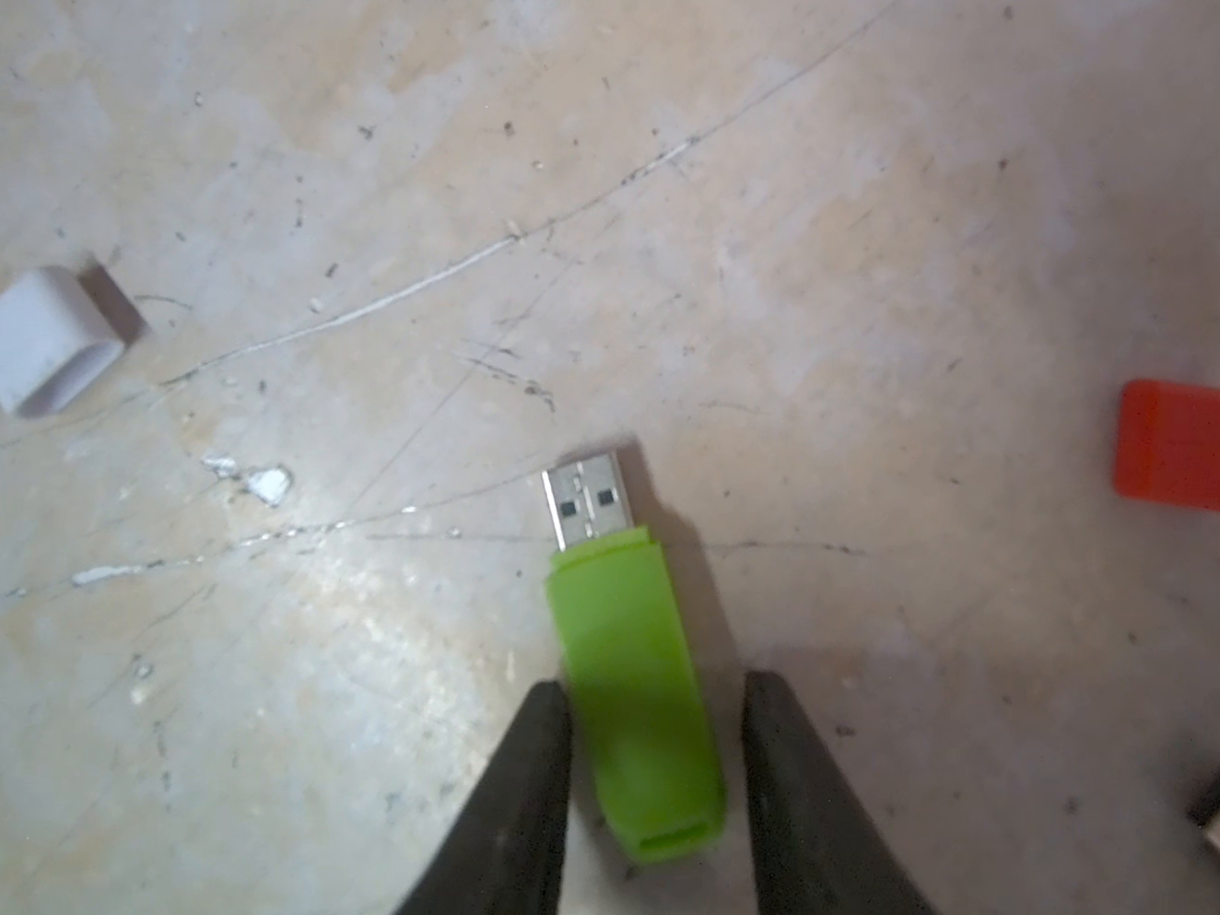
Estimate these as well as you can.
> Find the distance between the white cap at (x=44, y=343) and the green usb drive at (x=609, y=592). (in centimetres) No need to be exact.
10 centimetres
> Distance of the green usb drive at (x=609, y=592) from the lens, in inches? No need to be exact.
4 inches
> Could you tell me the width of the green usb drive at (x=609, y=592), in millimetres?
18 millimetres
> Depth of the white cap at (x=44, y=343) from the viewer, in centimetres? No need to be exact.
10 centimetres
